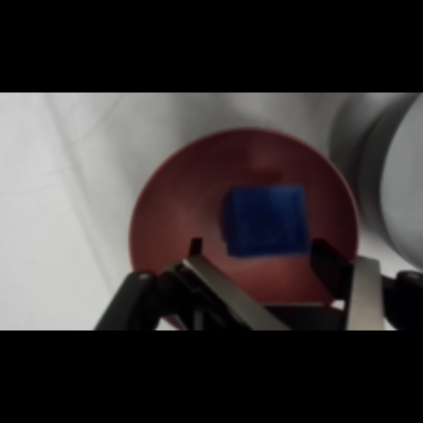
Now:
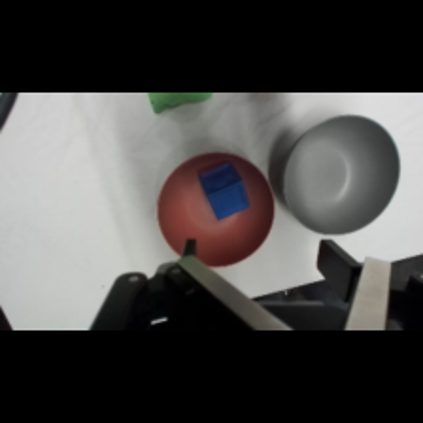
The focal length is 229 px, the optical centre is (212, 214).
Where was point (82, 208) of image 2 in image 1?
[14, 239]
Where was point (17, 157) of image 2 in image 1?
out of view
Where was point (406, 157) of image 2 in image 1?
out of view
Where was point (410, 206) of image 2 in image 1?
out of view
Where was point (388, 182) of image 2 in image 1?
out of view
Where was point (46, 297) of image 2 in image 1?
out of view
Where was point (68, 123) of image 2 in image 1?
out of view
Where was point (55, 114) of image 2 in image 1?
out of view
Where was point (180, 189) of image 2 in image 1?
[175, 203]
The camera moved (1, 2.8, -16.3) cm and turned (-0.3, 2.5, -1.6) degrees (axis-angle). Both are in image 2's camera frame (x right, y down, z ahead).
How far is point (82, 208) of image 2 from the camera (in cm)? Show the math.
Match in image 1: (14, 239)
Lens distortion: small
Without the rotation = (14, 239) rotated by (0.3, -2.5, 1.6) degrees = (-5, 233)
Parallax in x = -5 - 82 = -87 px
Pixels from centre = -5 - 212 = -217 px
Depth = (focal length * move right - pixels from centre * move ahead) / parallax = (229 * 1 - (-217) * (-16.3)) / (-87) = (229 - 3537.1) / (-87) = -3308.1 / (-87) = 38.0 cm
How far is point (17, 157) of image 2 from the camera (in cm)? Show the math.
Match in image 1: out of view, so can't triangulate
Estimated depth: about 35.9 cm
